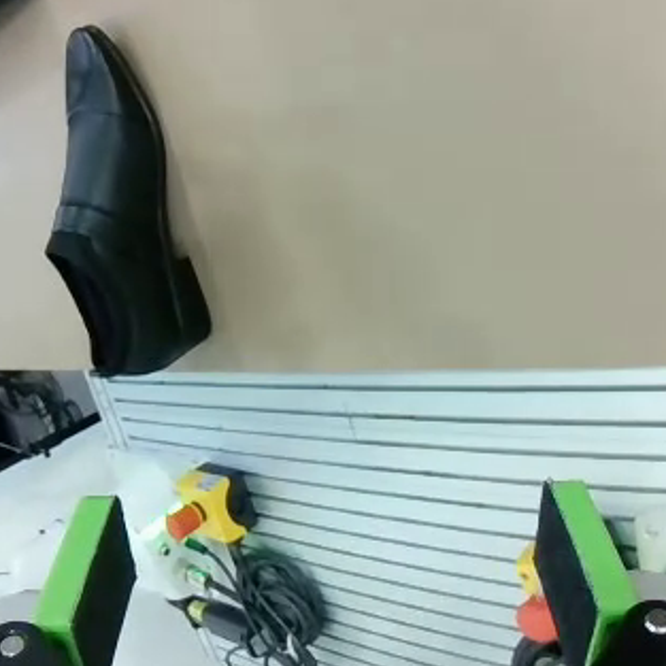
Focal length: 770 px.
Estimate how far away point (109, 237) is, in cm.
55.6
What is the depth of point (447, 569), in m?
0.75
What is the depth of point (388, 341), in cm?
50.1
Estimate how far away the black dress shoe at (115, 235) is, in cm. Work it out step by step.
True size ≈ 26.4 cm
Endpoints: (66, 46), (151, 371)
Size in pixels = √((151 − 66)² + (371 − 46)²) = 336 px
Depth = focal length × true size / size in pixels = 770 × 26.4 / 336 = 60.5 cm
